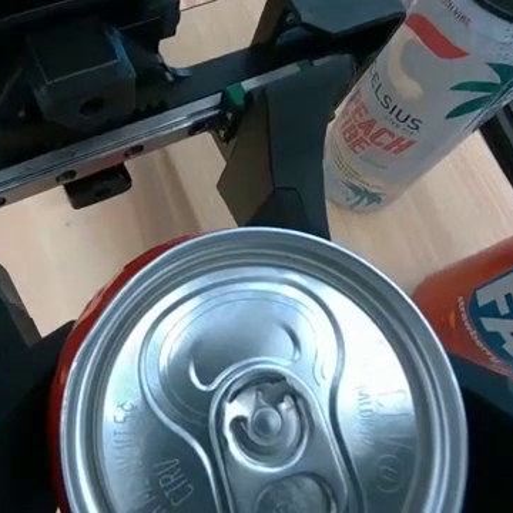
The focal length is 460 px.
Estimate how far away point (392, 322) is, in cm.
6.6
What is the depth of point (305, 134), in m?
0.12
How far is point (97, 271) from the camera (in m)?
0.32
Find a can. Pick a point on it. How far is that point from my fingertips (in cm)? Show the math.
Where the fingertips would meet: pixel (236, 338), depth ~ 10.9 cm
Can: pixel (257, 396), depth ~ 6.2 cm
Forward = object depth - fingertip depth = 6.2 - 10.9 = -4.7 cm
Right of the fingertips ~ -0.2 cm
Down from the fingertips ~ 0.0 cm
Straight-line distance = sqrt(forward**2 + right**2 + down**2) = sqrt((-4.7)**2 + (-0.2)**2 + 0.0**2) = 4.7 cm
